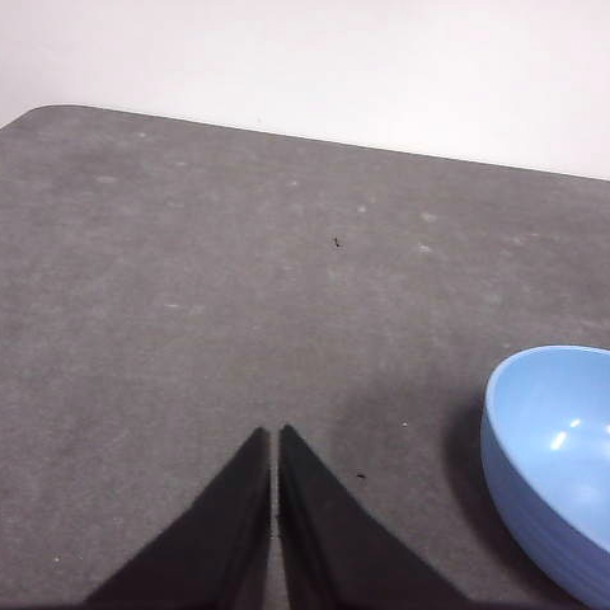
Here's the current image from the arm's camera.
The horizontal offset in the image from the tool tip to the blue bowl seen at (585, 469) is 15.1cm right.
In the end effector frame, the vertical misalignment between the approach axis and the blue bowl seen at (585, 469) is 10.4cm down.
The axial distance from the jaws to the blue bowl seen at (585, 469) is 13.4cm.
